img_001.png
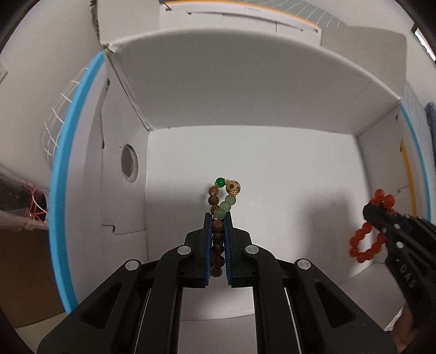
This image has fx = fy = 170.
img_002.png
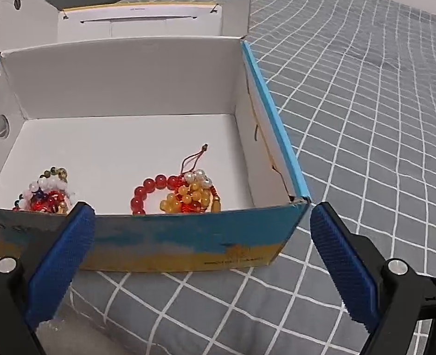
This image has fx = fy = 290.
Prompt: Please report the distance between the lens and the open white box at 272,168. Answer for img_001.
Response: Close to 18.1 cm.

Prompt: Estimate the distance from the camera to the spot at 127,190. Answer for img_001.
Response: The spot at 127,190 sits about 12.5 cm away.

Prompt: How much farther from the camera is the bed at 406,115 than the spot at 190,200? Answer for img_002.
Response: The bed at 406,115 is farther by 16.5 cm.

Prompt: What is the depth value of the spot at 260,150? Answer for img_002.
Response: 27.4 cm from the camera.

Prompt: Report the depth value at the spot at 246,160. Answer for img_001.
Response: Somewhere near 18.1 cm.

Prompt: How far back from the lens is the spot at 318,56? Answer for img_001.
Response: 8.9 cm, roughly.

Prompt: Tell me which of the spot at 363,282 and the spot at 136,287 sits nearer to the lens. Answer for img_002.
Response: The nearer one is the spot at 363,282.

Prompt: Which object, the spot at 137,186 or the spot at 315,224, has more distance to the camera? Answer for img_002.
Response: The spot at 137,186 sits farther back.

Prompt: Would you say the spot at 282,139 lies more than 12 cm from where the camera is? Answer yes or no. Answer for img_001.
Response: Yes.

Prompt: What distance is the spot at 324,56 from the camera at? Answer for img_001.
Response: Close to 8.7 cm.

